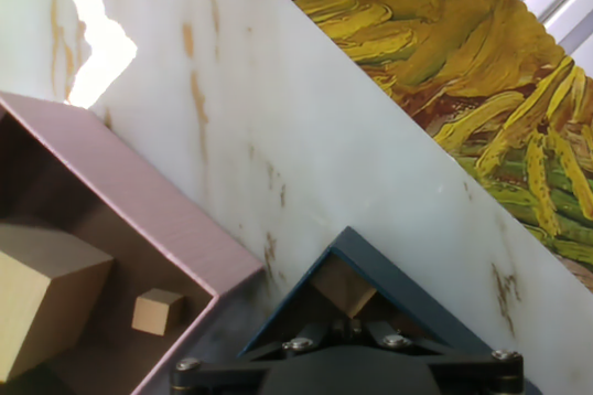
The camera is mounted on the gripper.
The small wooden cube located at (160, 302) is approximately 0.026 m in width.
